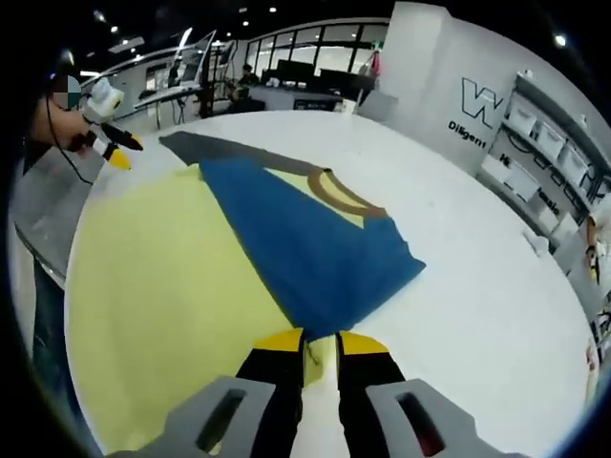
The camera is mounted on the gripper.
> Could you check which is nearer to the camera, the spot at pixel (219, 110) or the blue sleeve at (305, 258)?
The blue sleeve at (305, 258) is nearer the lens.
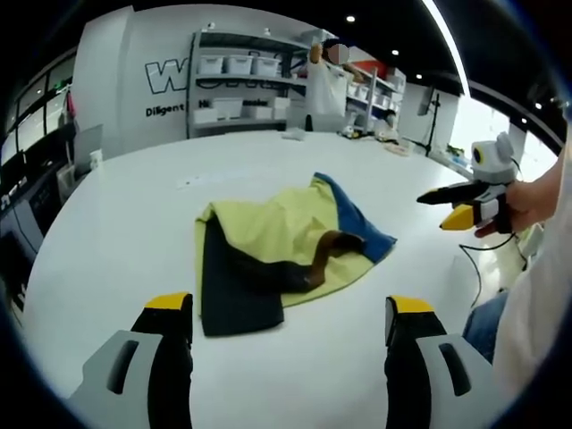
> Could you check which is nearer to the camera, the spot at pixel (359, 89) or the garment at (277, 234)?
The garment at (277, 234) is nearer the lens.
